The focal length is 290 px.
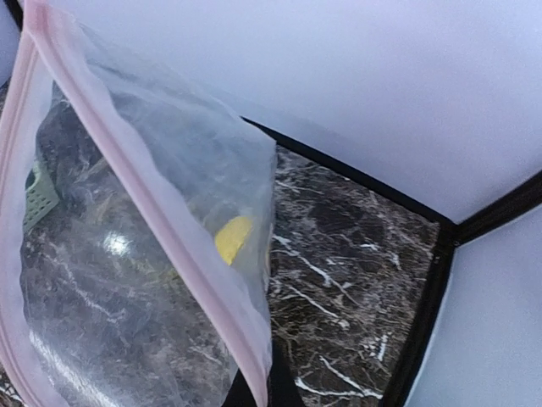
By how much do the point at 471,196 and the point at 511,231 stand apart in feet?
0.298

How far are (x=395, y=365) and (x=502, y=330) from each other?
162 millimetres

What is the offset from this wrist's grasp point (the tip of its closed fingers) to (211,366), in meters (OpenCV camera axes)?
(-0.069, 0.163, 0.246)

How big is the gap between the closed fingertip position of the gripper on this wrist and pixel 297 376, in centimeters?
30.8

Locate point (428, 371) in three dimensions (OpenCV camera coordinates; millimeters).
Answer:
(267, 270, 363)

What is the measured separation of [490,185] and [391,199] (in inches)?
6.83

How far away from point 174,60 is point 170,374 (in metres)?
0.504

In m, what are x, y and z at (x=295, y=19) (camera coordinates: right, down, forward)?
(0.040, -0.224, 0.302)

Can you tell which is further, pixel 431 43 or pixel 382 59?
pixel 382 59

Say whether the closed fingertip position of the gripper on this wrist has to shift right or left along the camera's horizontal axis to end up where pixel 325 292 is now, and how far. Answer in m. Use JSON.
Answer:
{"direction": "right", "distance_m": 0.087}

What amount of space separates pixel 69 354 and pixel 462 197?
0.661 meters

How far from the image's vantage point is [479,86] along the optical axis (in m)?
0.247

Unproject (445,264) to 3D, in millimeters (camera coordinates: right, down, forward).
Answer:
(319, 107, 434)

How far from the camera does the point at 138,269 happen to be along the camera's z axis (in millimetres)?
386

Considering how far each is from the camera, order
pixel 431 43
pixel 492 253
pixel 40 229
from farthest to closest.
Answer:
pixel 40 229
pixel 492 253
pixel 431 43

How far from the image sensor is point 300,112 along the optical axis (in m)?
0.438

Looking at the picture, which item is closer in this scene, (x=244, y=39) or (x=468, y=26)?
(x=468, y=26)

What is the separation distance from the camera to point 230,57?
40.4cm

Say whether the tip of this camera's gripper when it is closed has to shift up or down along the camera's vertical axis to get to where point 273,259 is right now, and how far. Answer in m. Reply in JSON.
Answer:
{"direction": "down", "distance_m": 0.025}

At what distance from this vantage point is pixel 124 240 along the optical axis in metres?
0.404

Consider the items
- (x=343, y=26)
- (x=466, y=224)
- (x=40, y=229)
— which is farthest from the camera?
(x=466, y=224)

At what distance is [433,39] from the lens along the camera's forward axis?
238mm

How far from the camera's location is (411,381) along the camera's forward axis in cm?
36.3

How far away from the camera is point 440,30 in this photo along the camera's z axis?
224 mm

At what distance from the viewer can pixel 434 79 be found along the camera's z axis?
0.905 feet

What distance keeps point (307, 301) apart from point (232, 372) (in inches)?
5.59

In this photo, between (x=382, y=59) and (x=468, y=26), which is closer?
(x=468, y=26)
